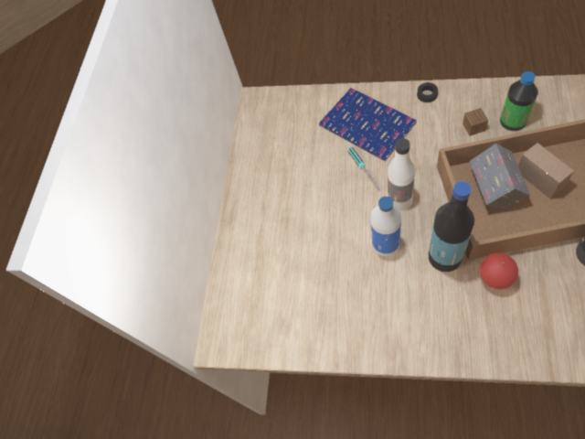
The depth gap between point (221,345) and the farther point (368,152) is 173 mm.
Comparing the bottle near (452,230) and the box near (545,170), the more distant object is the box.
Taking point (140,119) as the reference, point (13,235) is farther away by 1436 mm.
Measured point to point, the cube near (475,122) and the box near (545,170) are 216 mm apart.
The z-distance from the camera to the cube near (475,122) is 1245 mm.
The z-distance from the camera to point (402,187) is 1120 mm.
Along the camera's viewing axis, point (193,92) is 1121 mm out.
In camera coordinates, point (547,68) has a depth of 2274 mm.
